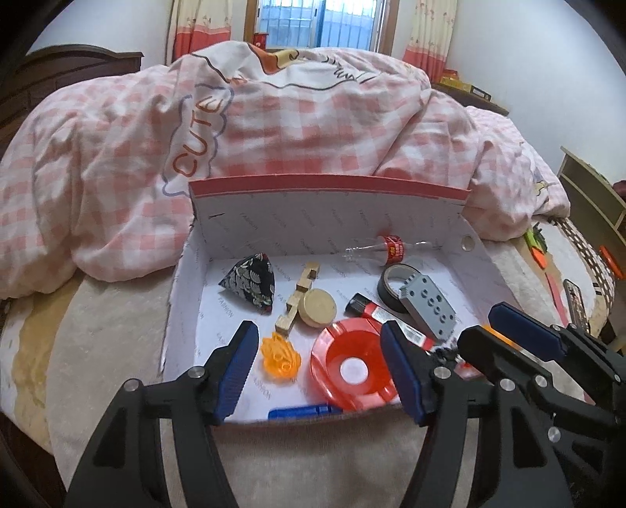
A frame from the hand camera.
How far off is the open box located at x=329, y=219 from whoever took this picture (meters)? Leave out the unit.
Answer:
0.220
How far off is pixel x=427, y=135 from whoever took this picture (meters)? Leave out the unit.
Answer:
0.223
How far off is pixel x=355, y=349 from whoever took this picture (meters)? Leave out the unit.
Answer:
0.171
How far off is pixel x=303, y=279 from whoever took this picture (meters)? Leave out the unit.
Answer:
0.209
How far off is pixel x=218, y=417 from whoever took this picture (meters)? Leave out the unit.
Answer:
0.060
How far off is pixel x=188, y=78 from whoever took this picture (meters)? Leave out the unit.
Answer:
0.171
